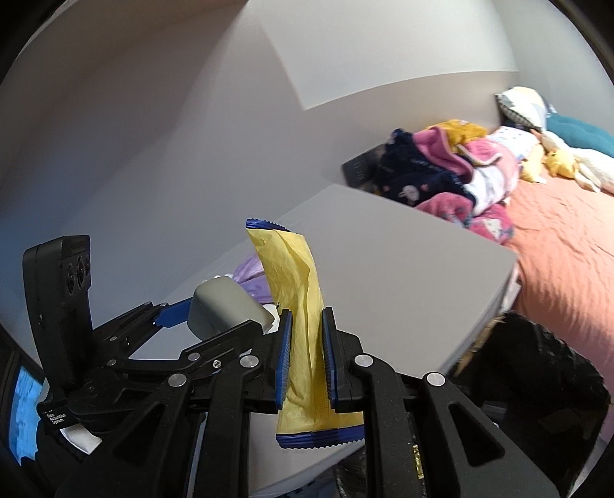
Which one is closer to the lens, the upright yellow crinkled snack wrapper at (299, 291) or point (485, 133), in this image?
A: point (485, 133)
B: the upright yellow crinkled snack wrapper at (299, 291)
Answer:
B
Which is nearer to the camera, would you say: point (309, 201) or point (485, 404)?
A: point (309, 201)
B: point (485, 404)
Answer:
B
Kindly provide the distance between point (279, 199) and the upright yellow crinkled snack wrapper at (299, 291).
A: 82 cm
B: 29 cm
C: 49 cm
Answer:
C
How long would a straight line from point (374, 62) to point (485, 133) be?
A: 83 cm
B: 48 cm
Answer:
B
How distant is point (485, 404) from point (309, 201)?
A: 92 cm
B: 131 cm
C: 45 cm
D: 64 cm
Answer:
D
